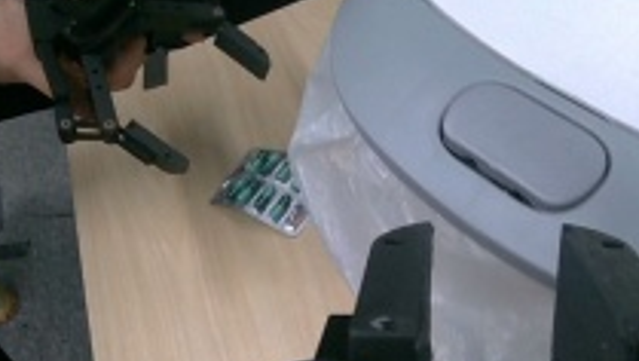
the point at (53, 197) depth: 63 inches.
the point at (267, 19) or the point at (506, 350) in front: The point at (506, 350).
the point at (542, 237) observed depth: 5 inches.
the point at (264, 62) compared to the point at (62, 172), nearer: The point at (264, 62).
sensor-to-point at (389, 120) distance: 6 inches.
